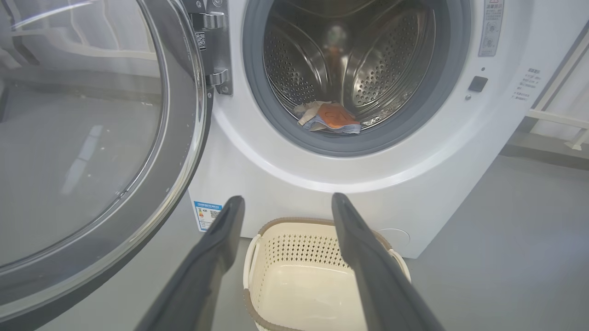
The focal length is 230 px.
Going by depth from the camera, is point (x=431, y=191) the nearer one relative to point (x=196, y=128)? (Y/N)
N
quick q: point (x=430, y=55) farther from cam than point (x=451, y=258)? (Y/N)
N
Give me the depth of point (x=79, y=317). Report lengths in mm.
I'd say 388 mm.
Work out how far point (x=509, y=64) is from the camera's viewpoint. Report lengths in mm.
Point (x=509, y=64) sits about 305 mm away.
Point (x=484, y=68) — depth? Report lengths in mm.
320 mm.
